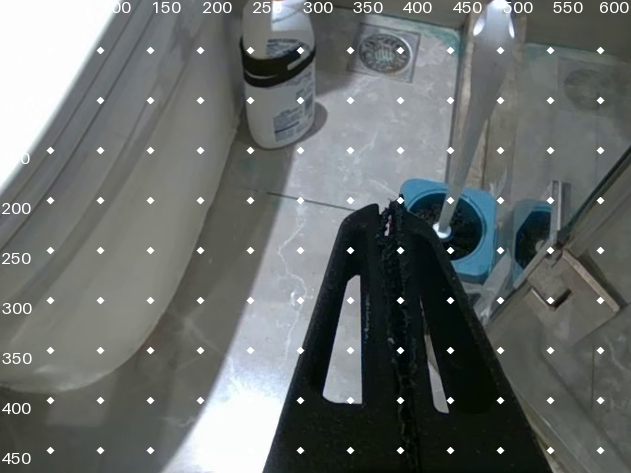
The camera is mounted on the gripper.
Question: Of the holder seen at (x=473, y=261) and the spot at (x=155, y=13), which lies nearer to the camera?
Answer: spot at (x=155, y=13)

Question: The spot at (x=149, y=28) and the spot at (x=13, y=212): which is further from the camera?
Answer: spot at (x=149, y=28)

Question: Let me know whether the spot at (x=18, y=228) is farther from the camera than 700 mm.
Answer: nope

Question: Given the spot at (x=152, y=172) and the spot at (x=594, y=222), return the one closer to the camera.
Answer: spot at (x=594, y=222)

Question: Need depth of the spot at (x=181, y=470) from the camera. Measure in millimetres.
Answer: 636

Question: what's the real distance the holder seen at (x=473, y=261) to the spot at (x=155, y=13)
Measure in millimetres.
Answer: 345

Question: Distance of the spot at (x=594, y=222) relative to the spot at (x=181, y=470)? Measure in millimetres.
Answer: 488

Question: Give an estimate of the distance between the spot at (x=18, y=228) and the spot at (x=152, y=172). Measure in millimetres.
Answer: 240

